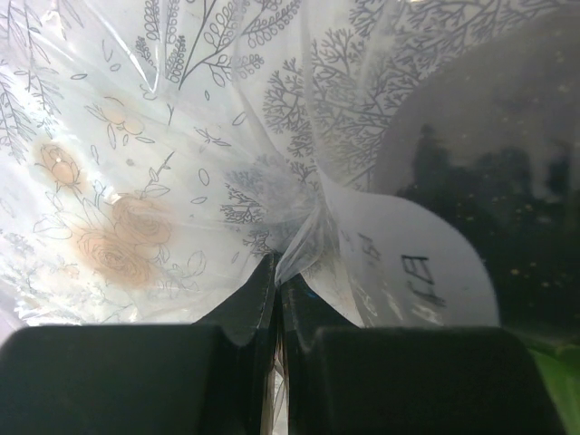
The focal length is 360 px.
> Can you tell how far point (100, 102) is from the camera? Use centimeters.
12.0 cm
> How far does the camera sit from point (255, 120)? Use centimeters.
11.0 cm
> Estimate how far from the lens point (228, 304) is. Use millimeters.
92 mm
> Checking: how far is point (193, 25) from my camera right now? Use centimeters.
9.6 cm
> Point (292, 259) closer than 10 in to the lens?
yes
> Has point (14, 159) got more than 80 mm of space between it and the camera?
yes
